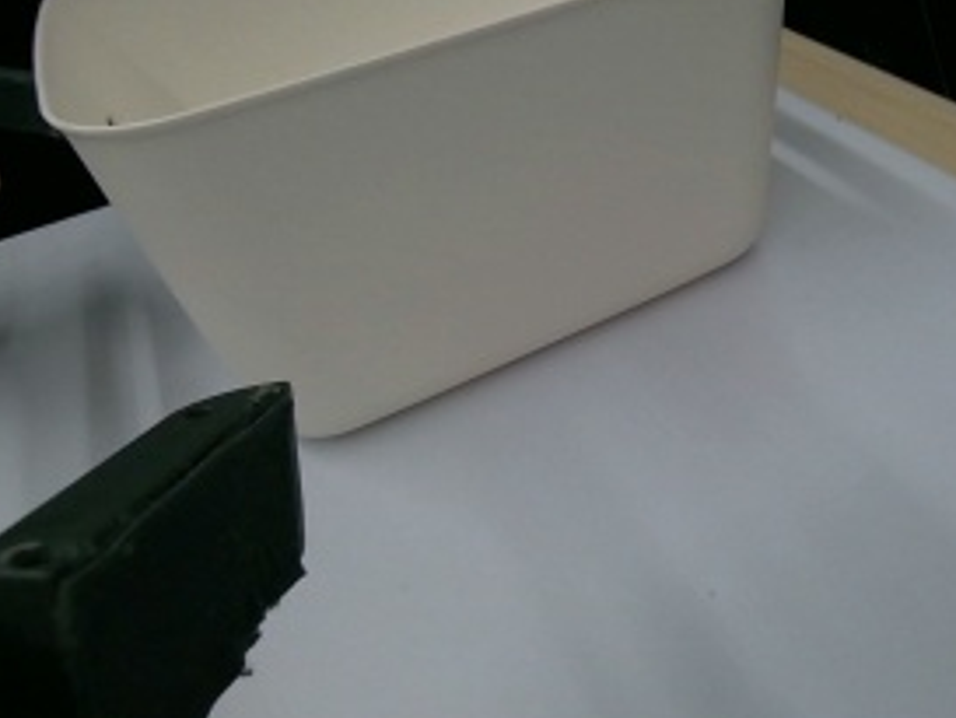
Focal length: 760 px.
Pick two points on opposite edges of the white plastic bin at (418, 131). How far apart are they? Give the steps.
Real size ≈ 24.3 cm
Opposite edges: (103, 183), (765, 183)
Size in the image = 765 - 103 = 662 px
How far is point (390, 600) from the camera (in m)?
0.256
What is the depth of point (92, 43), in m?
0.312
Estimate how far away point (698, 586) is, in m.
0.248
